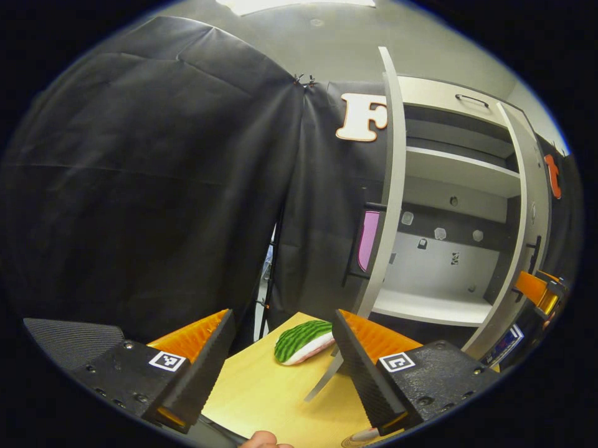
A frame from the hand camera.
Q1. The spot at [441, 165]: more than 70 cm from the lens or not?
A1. No.

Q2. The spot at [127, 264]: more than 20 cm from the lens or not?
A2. Yes.

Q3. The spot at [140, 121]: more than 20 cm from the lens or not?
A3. Yes.

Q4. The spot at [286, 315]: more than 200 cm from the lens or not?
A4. No.

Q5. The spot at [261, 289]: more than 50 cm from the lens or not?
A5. Yes.

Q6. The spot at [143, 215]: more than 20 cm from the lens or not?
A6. Yes.

